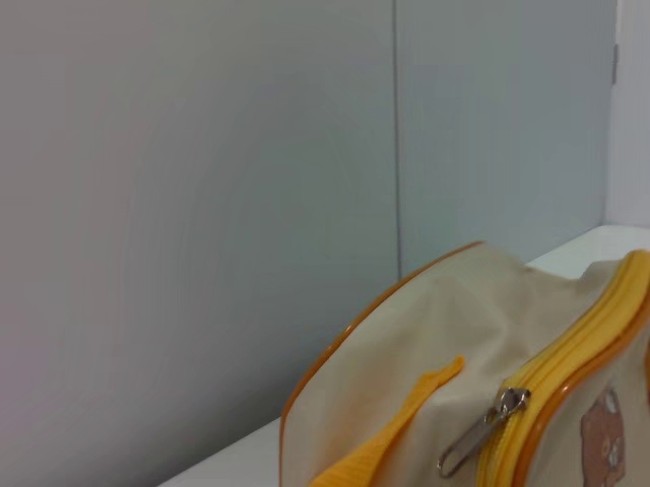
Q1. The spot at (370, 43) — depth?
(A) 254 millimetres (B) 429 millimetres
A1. B

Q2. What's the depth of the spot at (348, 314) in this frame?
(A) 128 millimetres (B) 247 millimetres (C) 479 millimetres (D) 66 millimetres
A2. C

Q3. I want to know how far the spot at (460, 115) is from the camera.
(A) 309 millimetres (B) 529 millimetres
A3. B

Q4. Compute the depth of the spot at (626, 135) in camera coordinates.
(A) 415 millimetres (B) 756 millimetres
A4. B

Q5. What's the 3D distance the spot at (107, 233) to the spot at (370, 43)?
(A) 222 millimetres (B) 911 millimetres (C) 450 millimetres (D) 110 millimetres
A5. A

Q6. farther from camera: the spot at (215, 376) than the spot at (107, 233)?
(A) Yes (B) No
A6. A

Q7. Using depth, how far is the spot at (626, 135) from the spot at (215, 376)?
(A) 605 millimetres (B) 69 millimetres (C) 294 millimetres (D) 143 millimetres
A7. A

